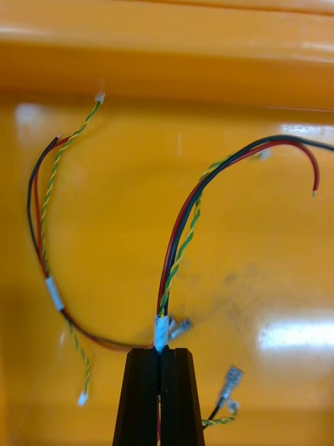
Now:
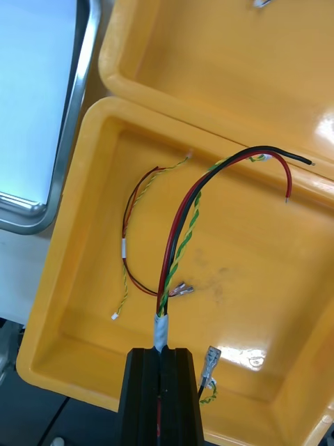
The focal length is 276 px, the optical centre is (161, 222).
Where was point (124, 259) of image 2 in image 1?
[63, 311]
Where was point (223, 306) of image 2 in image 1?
[248, 334]
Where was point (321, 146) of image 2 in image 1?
out of view
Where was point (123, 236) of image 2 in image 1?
[46, 275]
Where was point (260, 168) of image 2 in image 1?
[237, 48]
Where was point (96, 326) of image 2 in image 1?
[63, 418]
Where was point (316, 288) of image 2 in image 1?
out of view
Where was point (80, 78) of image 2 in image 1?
out of view
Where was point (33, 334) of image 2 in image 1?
out of view
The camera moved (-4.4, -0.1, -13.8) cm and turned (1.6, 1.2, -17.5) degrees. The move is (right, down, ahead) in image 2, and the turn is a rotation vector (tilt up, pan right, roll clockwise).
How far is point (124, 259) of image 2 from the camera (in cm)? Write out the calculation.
Same point in image 1: (63, 311)
Lens distortion: small
Corrected for the turn = (63, 311) rotated by (-1.6, -1.2, 17.5) degrees = (32, 285)
Parallax in x = 32 - 124 = -92 px
Pixels from centre = 32 - 161 = -129 px
Depth = (focal length * move right - pixels from centre * move ahead) / parallax = (276 * (-4.4) - (-129) * (-13.8)) / (-92) = (-1214.4 - 1780.2) / (-92) = -2994.6 / (-92) = 32.5 cm
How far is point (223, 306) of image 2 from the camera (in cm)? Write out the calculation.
Same point in image 1: (248, 334)
Lens distortion: small
Corrected for the turn = (248, 334) rotated by (-1.6, -1.2, 17.5) degrees = (204, 363)
Parallax in y = 363 - 306 = 57 px
Pixels from centre = 363 - 222 = 141 px
Depth = (focal length * move down - pixels from centre * move ahead) / parallax = (276 * (-0.1) - 141 * (-13.8)) / 57 = (-27.6 - (-1945.8)) / 57 = 1918.2 / 57 = 33.7 cm
